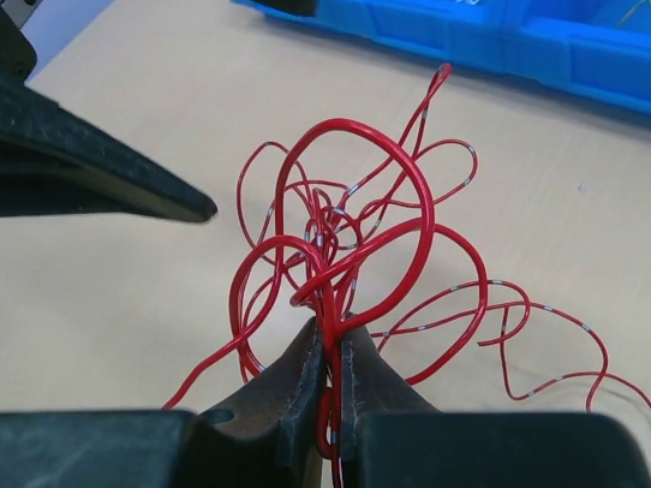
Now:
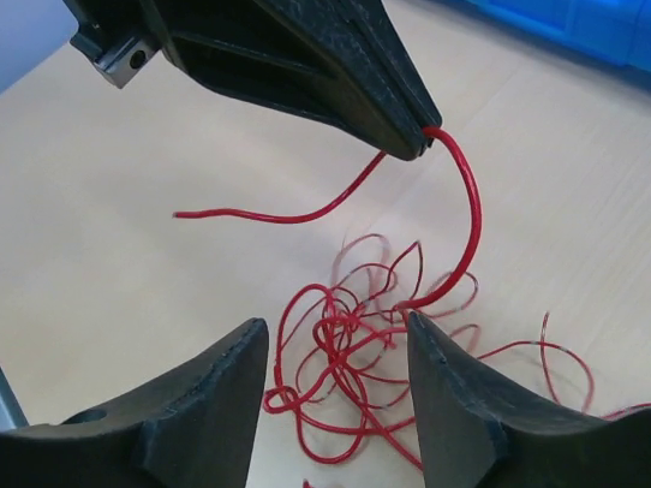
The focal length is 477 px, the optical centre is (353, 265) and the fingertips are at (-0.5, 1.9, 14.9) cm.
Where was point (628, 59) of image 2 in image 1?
[505, 68]
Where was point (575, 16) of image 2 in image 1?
[451, 37]
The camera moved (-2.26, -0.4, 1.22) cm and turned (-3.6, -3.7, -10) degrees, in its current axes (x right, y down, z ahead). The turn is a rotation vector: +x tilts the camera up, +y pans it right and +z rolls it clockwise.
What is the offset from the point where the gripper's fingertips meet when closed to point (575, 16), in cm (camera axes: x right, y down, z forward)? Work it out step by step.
Match in image 1: (451, 37)
Lens distortion: small
Without the rotation = (451, 37) rotated by (3.6, 3.7, 10) degrees = (530, 19)
Disparity in x = 530 - 575 = -45 px
Pixels from centre = 530 - 353 = 177 px
Depth = (focal length × move right - pixels from centre × move ahead) / disparity = (477 × (-2.26) - 177 × 1.22) / (-45) = (-1078.02 - 215.94) / (-45) = -1293.96 / (-45) = 28.8 cm
Right of the camera ≈ 13.7 cm
Down from the camera ≈ -15.3 cm
From the fingertips = (right, down, depth) - fingertips = (13.7, -15.3, 28.8) - (-0.5, 1.9, 14.9) = (14.2, -17.2, 13.9) cm
Is that point where the fingertips would close? no
